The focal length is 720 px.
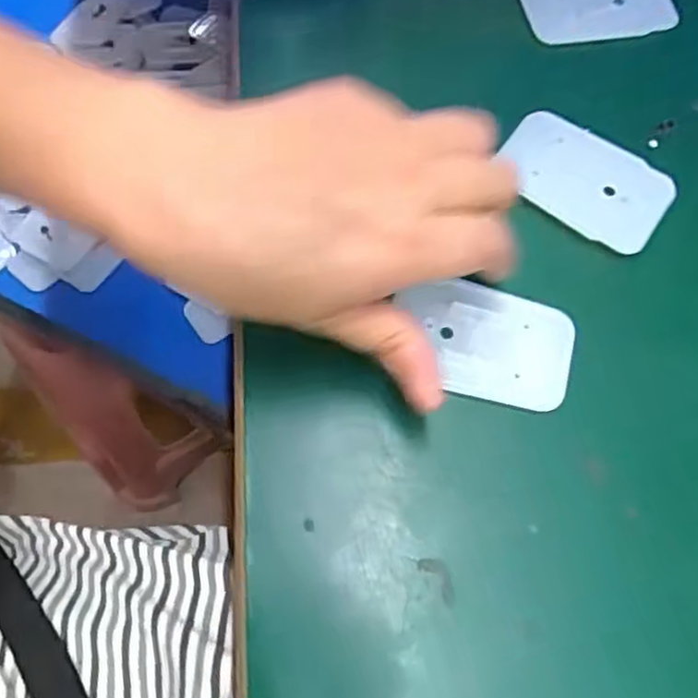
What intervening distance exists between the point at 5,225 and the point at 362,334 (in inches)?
18.74

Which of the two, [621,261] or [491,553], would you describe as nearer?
[491,553]

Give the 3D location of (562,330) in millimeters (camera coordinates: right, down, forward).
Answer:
(82, -7, 279)

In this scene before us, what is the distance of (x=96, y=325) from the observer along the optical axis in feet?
1.934

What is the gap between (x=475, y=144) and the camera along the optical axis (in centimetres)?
23.9

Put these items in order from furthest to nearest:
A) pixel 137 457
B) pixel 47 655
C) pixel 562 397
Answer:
pixel 137 457 → pixel 47 655 → pixel 562 397

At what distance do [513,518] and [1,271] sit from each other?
0.489 meters

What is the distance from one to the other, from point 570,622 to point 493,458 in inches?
2.27

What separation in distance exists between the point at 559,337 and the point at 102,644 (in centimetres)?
23.6

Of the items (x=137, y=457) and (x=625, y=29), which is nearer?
(x=625, y=29)

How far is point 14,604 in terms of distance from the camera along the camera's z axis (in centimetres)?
34.3

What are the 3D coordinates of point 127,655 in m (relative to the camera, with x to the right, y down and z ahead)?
(-0.097, 0.134, 0.316)

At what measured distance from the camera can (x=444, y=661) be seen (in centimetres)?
23.6

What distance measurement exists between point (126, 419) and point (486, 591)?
2.168 feet

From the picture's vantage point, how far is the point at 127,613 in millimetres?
328

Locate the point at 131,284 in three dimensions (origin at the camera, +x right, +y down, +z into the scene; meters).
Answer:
(-0.177, -0.052, 0.582)

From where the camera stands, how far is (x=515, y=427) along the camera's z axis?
0.265 meters

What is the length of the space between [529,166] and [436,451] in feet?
0.411

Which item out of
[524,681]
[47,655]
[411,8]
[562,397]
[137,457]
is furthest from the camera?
[137,457]

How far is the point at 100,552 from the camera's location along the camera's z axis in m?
0.365

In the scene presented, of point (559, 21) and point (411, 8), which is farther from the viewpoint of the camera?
point (411, 8)

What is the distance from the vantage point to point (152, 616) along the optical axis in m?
0.325

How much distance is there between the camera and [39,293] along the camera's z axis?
1.912 ft
